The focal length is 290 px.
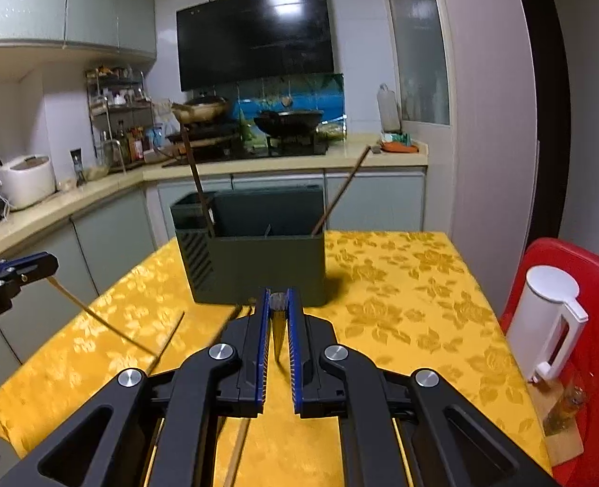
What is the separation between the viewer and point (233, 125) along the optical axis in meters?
1.36

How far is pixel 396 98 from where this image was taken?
135.4 cm

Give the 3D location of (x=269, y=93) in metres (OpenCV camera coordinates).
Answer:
(-0.156, -0.823, 1.450)

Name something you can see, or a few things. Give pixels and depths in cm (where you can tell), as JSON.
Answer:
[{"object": "white kettle", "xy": [546, 317]}, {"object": "yellow tablecloth", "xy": [400, 294], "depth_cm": 42.9}, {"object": "pale chopstick", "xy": [101, 317]}, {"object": "dark green utensil holder", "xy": [262, 261], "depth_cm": 39.2}, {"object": "black chopstick", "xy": [277, 341]}]

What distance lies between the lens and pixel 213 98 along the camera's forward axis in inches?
49.06

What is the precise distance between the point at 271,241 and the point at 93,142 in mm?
1441

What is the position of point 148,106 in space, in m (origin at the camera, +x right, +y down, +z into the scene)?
(-0.899, -0.821, 1.444)

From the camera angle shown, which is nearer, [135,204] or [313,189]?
[313,189]

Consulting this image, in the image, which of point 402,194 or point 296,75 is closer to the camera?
point 402,194

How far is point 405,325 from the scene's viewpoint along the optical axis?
36.2cm

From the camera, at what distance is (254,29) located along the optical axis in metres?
1.19

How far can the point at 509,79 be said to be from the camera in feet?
1.90

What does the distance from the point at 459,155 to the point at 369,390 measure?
32.42 inches

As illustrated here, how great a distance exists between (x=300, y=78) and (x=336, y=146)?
0.47 metres

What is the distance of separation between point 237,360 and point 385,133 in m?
1.50

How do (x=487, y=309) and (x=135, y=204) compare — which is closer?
(x=487, y=309)

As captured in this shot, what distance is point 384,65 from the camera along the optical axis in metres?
1.31

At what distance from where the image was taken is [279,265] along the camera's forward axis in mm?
393
